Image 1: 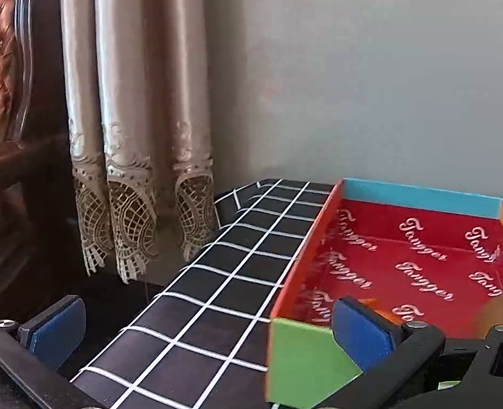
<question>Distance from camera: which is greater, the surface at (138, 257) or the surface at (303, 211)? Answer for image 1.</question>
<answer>the surface at (138, 257)</answer>
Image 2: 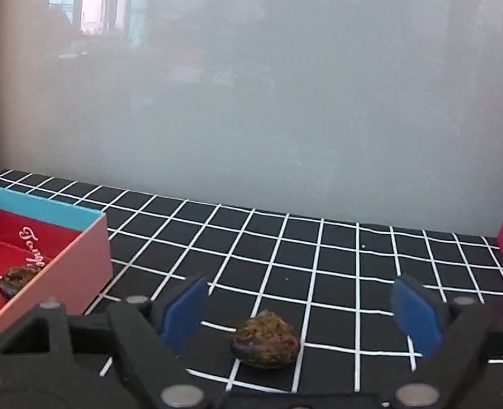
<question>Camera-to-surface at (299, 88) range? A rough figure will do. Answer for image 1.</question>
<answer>58 centimeters</answer>
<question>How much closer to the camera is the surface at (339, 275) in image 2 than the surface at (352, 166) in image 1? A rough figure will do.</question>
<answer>24 centimeters</answer>
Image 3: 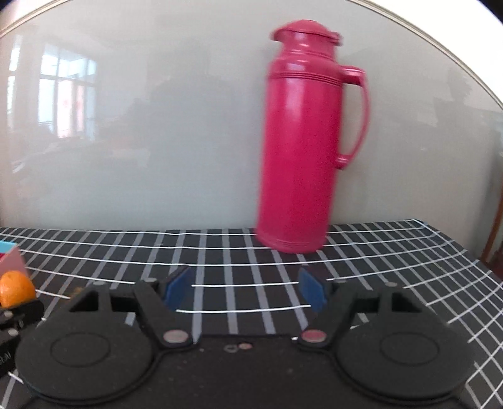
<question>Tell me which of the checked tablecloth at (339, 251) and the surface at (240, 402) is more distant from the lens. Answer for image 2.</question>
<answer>the checked tablecloth at (339, 251)</answer>
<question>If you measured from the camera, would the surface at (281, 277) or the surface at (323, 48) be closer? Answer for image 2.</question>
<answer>the surface at (281, 277)</answer>
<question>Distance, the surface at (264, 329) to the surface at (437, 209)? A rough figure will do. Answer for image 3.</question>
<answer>70 centimeters</answer>
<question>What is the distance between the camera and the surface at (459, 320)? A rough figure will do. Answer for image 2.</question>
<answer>8 centimeters</answer>
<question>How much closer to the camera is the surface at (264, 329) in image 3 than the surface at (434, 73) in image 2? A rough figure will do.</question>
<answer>16 centimeters</answer>
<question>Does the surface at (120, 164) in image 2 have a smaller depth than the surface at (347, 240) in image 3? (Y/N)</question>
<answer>N</answer>
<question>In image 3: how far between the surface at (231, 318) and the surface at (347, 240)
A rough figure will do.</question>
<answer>29 centimeters</answer>
